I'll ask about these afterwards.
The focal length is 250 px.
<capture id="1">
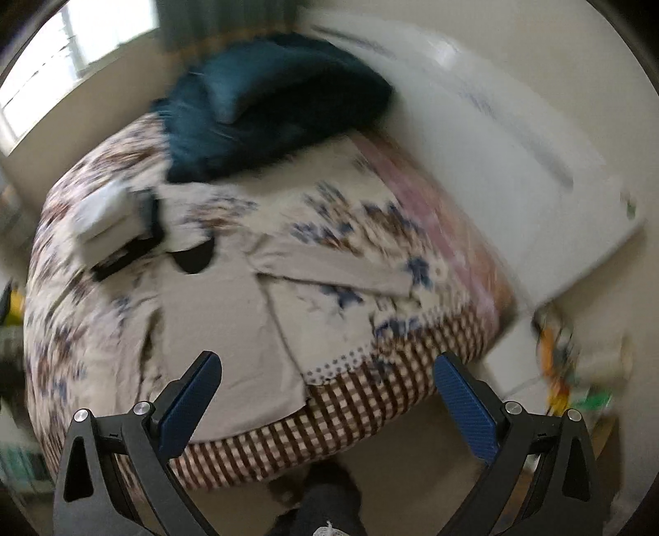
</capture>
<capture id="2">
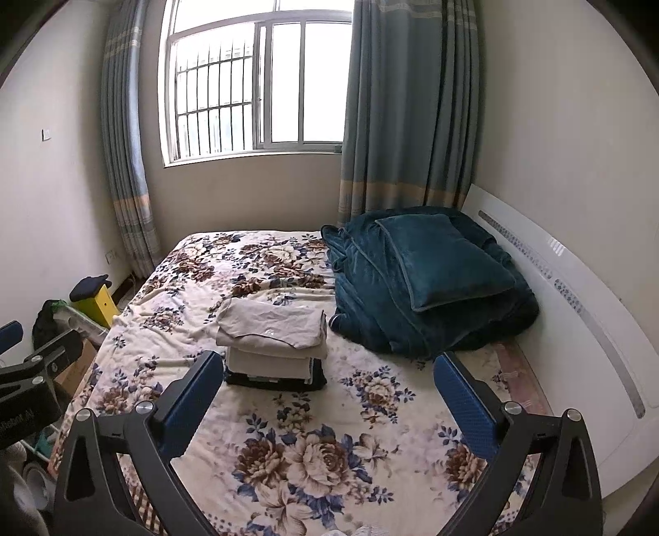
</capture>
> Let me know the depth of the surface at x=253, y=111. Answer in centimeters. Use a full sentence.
From where the picture was taken, the surface at x=253, y=111 is about 213.8 cm away.
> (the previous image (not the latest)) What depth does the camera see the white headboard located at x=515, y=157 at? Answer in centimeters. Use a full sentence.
Relative to the camera, the white headboard located at x=515, y=157 sits at a depth of 42.0 cm.
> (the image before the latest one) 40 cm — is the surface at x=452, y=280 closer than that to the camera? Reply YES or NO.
NO
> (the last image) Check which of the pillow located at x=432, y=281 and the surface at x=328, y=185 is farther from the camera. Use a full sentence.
Of the pillow located at x=432, y=281 and the surface at x=328, y=185, the more remote from the camera is the surface at x=328, y=185.
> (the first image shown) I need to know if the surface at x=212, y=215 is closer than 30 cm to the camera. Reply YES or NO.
NO
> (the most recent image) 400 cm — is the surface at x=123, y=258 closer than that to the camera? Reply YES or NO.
YES
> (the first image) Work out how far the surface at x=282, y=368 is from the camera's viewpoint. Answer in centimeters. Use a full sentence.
The distance between the lens and the surface at x=282, y=368 is 44.0 cm.
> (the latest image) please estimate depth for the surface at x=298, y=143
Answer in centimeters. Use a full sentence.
As far as I can tell, the surface at x=298, y=143 is 230.6 cm from the camera.
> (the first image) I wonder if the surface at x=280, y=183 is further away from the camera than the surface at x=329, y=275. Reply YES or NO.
YES
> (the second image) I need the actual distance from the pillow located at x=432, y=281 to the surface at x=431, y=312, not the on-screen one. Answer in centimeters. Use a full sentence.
A straight line from the pillow located at x=432, y=281 to the surface at x=431, y=312 would be 11.9 cm long.
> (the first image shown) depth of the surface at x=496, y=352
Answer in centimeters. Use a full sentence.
The surface at x=496, y=352 has a depth from the camera of 57.8 cm.
